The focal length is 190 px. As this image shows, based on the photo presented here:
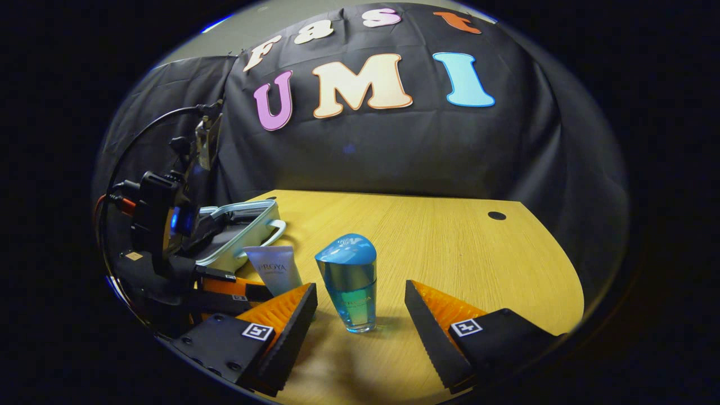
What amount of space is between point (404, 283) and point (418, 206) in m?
0.355

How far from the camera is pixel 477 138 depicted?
19.60 inches

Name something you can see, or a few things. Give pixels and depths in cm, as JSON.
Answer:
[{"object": "blue bottle", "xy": [350, 281], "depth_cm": 12.6}, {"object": "white tube", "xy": [274, 269], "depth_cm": 15.3}, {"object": "counter", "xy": [450, 247], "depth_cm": 34.7}]

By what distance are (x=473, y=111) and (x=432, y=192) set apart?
0.391 metres

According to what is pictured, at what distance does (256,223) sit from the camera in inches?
14.35

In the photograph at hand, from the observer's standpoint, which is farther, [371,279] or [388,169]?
[388,169]

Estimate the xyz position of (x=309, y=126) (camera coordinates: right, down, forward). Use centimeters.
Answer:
(-21.7, -39.7, 68.2)

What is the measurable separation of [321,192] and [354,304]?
0.716 meters

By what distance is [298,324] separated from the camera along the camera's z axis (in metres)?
0.089

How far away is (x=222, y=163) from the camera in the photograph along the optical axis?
95.5 cm

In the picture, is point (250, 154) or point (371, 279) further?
point (250, 154)

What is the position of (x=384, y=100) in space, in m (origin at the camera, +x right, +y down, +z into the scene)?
(0.089, -0.447, 0.550)

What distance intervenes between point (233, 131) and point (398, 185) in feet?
3.475

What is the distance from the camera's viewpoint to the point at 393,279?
28.4 centimetres

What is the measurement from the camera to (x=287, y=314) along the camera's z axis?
92 mm

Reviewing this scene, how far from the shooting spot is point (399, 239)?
0.404 meters

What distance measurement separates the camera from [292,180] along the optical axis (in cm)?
84.0
